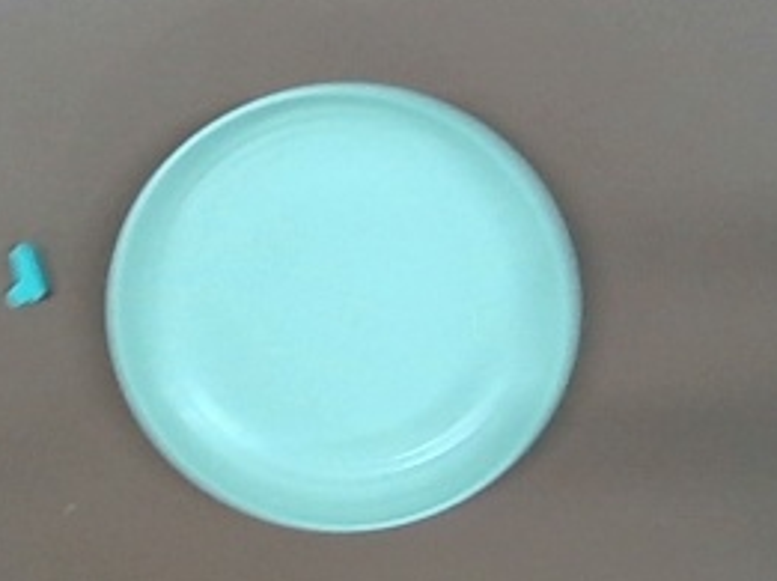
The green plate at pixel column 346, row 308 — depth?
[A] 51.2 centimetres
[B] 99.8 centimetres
A
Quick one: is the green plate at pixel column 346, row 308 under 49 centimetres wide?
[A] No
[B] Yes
B
